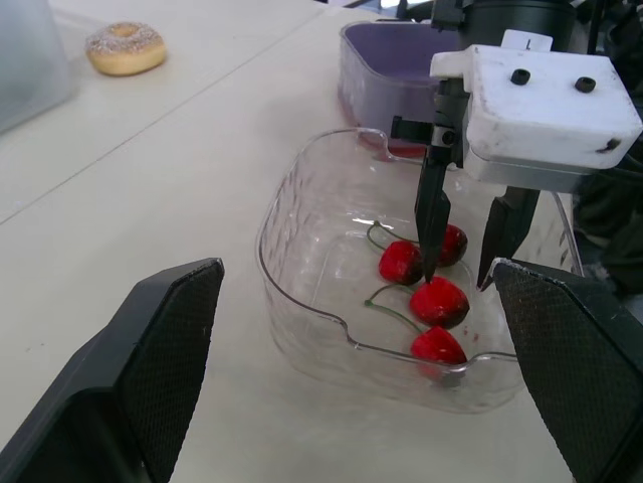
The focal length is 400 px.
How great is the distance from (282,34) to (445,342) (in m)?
0.51

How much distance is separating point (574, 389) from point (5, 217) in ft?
1.16

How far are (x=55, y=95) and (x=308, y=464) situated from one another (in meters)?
0.42

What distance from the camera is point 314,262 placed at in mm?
271

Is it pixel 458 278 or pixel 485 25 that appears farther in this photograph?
pixel 458 278

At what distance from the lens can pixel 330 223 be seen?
0.30 meters

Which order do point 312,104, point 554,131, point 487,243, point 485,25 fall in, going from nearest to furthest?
1. point 554,131
2. point 485,25
3. point 487,243
4. point 312,104

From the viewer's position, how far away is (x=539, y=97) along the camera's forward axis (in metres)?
0.11

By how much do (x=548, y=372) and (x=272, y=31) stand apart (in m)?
0.60

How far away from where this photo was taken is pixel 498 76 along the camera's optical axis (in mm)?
118

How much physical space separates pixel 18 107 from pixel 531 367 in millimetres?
456

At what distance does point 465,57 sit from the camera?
0.461ft

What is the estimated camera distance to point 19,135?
35.9 centimetres

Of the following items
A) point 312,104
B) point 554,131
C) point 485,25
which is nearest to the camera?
point 554,131

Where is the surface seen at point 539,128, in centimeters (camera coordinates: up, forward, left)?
(3.1, 10.6, -5.9)

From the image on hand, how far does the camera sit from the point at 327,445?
0.19 m

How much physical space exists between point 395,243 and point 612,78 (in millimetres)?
163

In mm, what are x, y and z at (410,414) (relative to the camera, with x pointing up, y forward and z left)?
(-89, 203, -45)

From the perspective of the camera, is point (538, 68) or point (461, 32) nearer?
point (538, 68)

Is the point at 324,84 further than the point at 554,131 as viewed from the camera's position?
Yes

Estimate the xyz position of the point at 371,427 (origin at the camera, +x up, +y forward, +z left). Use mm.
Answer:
(-94, 198, -24)

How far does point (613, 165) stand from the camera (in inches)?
4.28

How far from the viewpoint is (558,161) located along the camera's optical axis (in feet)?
0.37
